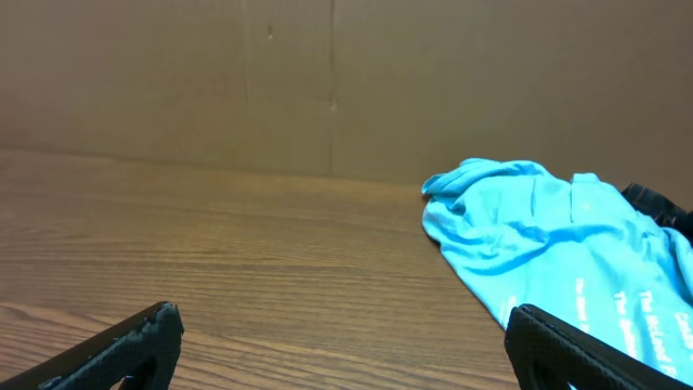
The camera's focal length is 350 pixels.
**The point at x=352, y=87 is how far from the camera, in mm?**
about 569 millimeters

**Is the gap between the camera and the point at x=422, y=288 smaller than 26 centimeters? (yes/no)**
no

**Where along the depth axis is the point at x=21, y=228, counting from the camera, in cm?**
about 46.1 centimeters

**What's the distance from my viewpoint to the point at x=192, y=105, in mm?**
about 624 millimeters

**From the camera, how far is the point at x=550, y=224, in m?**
about 0.402 meters

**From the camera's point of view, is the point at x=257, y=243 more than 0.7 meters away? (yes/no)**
no

